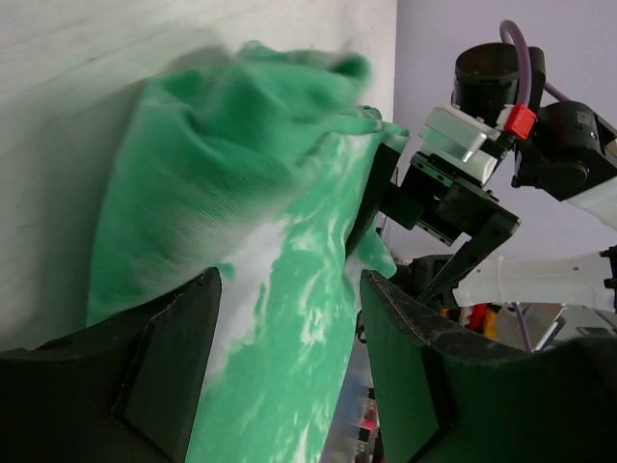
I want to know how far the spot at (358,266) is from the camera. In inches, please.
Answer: Close to 15.1 inches.
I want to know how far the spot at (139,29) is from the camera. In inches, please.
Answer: Close to 4.6 inches.
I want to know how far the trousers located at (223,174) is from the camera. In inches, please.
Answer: Close to 4.5 inches.
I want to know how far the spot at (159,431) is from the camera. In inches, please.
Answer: Close to 3.6 inches.
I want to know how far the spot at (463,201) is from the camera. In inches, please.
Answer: Close to 12.4 inches.
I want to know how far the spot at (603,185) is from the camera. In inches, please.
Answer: Close to 13.7 inches.
